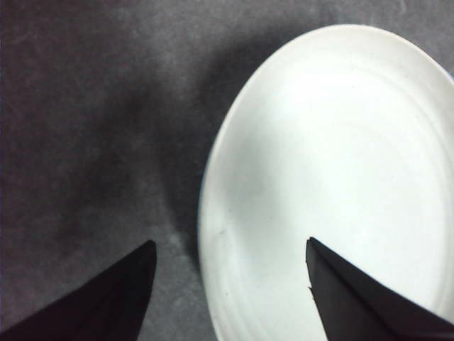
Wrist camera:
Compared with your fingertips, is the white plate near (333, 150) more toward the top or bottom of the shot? top
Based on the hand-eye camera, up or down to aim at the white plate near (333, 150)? up
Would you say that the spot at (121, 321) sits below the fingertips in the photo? yes
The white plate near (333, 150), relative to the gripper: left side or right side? right
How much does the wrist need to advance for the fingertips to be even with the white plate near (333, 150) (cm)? 7.7
